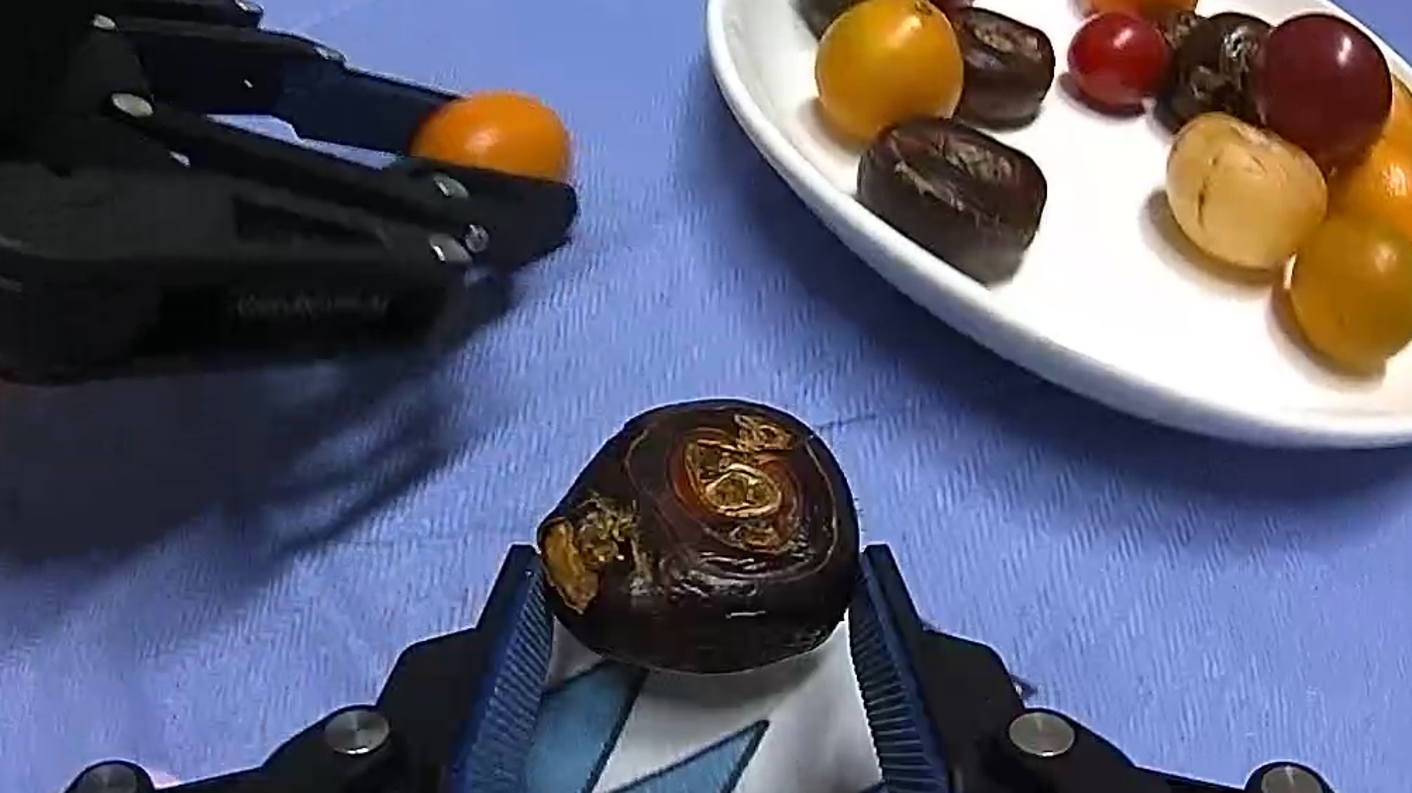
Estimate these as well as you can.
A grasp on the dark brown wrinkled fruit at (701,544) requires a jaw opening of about 4.4cm.
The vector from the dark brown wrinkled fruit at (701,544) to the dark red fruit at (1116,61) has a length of 19.7cm.
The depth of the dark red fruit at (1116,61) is 22.2cm.
